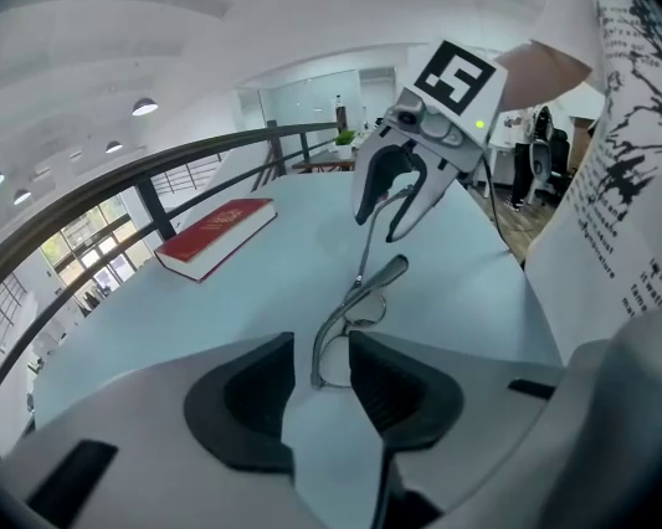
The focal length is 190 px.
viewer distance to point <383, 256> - 31.0 centimetres
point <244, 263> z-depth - 34.1 centimetres
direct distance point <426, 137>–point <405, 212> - 7.8 centimetres
